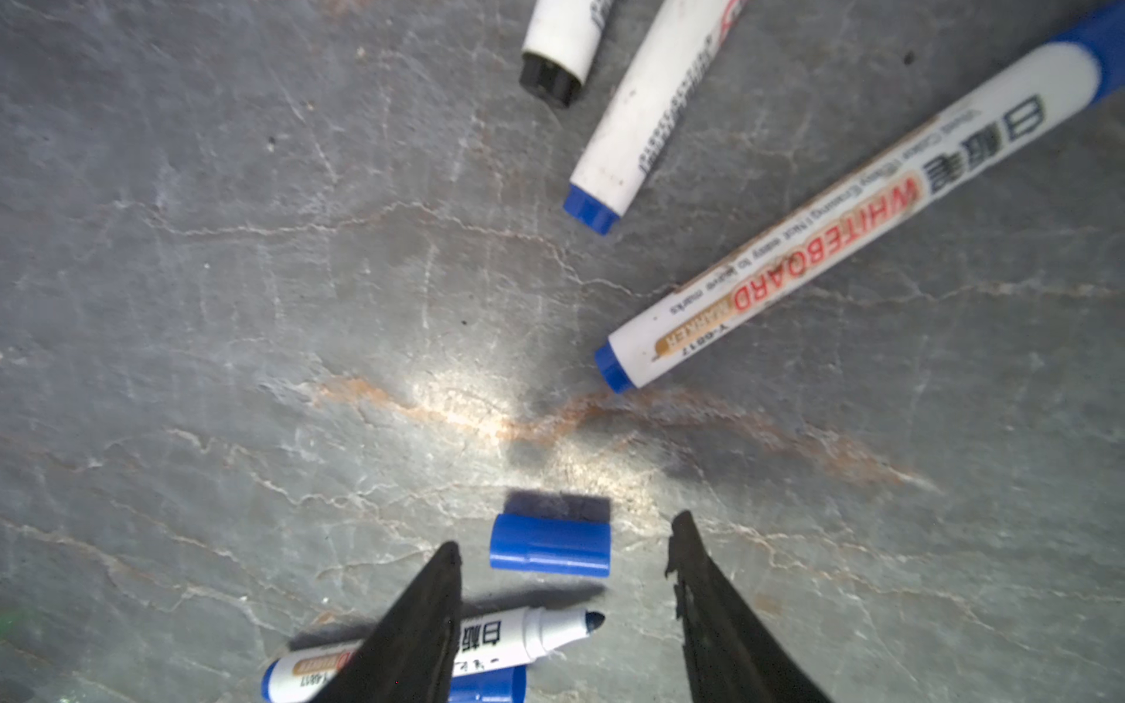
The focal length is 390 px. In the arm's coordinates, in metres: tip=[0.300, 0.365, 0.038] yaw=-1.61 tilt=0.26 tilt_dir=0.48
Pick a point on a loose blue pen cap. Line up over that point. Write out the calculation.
Loose blue pen cap: at (549, 545)
Spot straight below the gripper: (575, 497)
Offset right in the image: about -0.007 m
Offset up in the image: about -0.008 m
Image right, in the arm's axes = (cos(yaw), sin(yaw)) = (cos(-1.61), sin(-1.61)) = (-0.039, -0.999)
Image up, in the arm's axes = (-sin(yaw), cos(yaw)) = (0.999, -0.039)
Move = offset right * image right + offset up * image up = -0.007 * (-0.039, -0.999) + (-0.008) * (0.999, -0.039) = (-0.008, 0.007) m
Target = tip + move = (0.300, 0.365) + (-0.008, 0.007) = (0.292, 0.372) m
Distance to move = sqrt((-0.008)^2 + 0.007^2) = 0.011 m
Lined up to begin with (within 0.02 m)? 0.011 < 0.02, so yes
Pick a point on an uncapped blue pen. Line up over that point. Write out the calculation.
Uncapped blue pen: at (517, 639)
Spot straight below the gripper: (575, 497)
Offset right in the image: about -0.017 m
Offset up in the image: about -0.043 m
Image right, in the arm's axes = (cos(yaw), sin(yaw)) = (cos(-1.61), sin(-1.61)) = (-0.039, -0.999)
Image up, in the arm's axes = (-sin(yaw), cos(yaw)) = (0.999, -0.039)
Move = offset right * image right + offset up * image up = -0.017 * (-0.039, -0.999) + (-0.043) * (0.999, -0.039) = (-0.042, 0.019) m
Target = tip + move = (0.300, 0.365) + (-0.042, 0.019) = (0.258, 0.384) m
Distance to move = sqrt((-0.042)^2 + 0.019^2) = 0.046 m
Lined up to begin with (within 0.02 m)? 0.046 >= 0.02, so no
